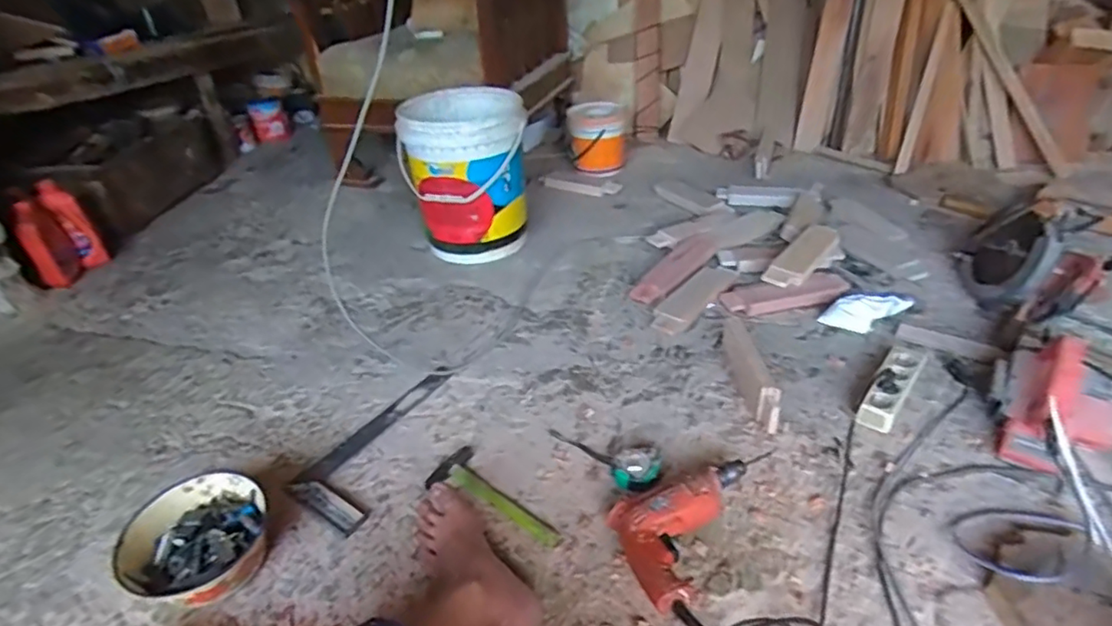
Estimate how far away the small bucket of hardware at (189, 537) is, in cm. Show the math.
Endpoints: (115, 544), (267, 543)
Physical size ~ 20.9 cm
Size in the image = sqrt((267 - 115)**2 + (544 - 543)**2) = 152 px
Focal length ~ 600 px
Depth = focal length * physical size / size in the image = 600 * 20.9 / 152 = 82.5 cm
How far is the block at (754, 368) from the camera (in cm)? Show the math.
Endpoints: (722, 324), (778, 425)
Physical size ~ 20.7 cm
Size in the image = sqrt((778 - 722)**2 + (425 - 324)**2) = 115 px
Depth = focal length * physical size / size in the image = 600 * 20.7 / 115 = 108.0 cm
